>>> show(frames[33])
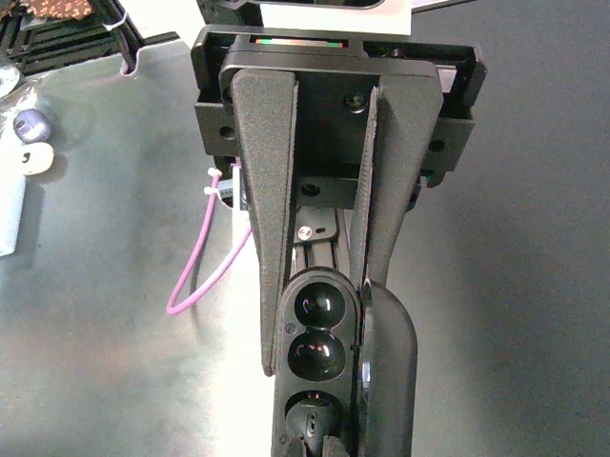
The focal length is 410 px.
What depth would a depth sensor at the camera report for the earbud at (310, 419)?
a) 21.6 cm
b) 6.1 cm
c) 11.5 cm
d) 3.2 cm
c) 11.5 cm

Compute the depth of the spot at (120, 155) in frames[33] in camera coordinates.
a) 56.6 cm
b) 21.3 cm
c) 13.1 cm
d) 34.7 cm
a) 56.6 cm

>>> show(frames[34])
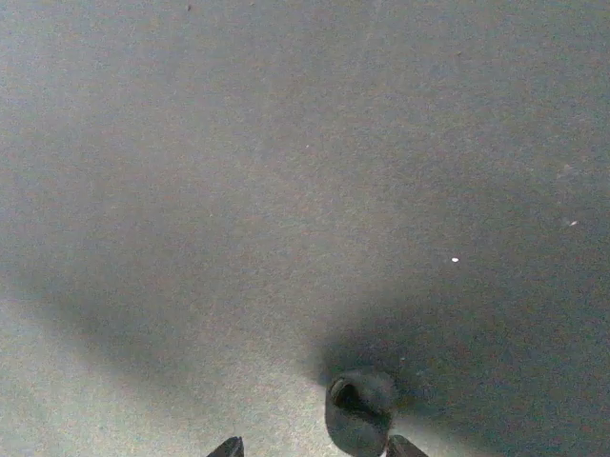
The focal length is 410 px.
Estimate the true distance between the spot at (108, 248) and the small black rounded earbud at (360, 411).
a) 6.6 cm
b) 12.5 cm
b) 12.5 cm

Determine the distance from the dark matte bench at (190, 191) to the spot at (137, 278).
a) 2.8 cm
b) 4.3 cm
b) 4.3 cm

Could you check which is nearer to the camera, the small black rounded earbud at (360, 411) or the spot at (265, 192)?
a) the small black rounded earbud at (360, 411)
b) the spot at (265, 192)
a) the small black rounded earbud at (360, 411)

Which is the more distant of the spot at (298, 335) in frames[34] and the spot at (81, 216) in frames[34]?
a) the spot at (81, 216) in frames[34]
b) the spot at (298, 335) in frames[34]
a) the spot at (81, 216) in frames[34]

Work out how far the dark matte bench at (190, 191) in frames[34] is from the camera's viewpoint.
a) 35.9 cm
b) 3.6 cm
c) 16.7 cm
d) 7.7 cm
c) 16.7 cm

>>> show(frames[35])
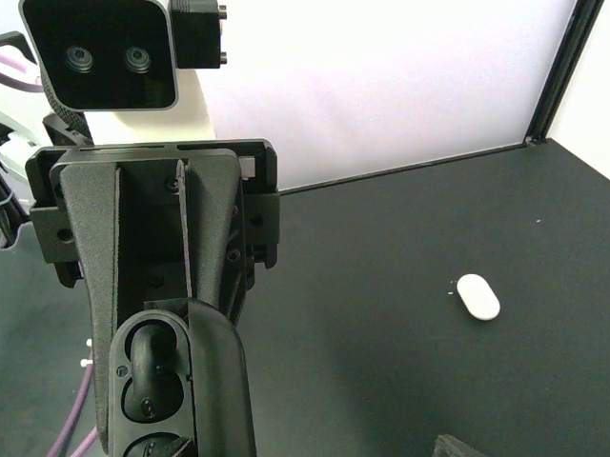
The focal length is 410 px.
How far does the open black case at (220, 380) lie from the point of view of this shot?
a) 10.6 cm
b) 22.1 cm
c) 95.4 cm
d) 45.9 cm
a) 10.6 cm

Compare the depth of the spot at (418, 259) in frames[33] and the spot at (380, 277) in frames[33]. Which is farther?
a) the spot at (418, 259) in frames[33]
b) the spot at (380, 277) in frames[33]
a) the spot at (418, 259) in frames[33]

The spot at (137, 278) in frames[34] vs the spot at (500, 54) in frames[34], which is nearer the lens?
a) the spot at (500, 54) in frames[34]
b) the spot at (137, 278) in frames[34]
a) the spot at (500, 54) in frames[34]

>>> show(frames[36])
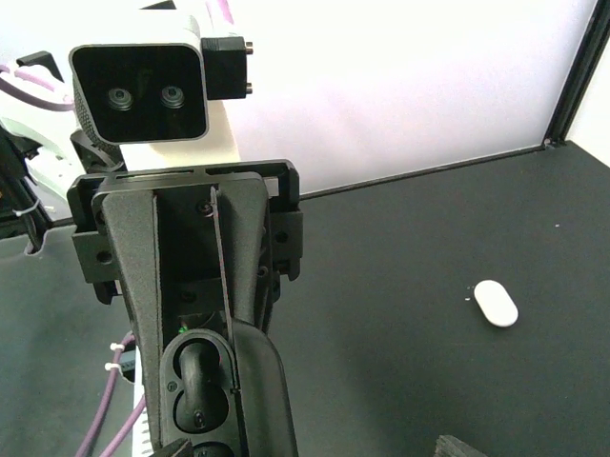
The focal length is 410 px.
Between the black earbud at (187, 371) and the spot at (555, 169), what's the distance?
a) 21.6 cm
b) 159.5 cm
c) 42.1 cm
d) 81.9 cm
d) 81.9 cm

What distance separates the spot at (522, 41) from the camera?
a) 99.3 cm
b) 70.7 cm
b) 70.7 cm

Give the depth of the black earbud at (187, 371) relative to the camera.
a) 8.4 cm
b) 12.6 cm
b) 12.6 cm

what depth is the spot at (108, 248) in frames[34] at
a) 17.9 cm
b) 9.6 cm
a) 17.9 cm

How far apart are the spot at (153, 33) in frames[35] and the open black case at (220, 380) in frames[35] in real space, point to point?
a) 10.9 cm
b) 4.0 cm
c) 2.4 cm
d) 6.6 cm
a) 10.9 cm

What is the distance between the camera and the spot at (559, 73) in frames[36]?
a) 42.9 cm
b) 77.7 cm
b) 77.7 cm

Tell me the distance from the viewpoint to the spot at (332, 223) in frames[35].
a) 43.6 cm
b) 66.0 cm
b) 66.0 cm

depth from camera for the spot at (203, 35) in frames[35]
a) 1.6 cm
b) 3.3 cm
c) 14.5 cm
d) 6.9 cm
c) 14.5 cm

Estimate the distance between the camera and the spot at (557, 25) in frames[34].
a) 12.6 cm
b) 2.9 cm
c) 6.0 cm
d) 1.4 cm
a) 12.6 cm

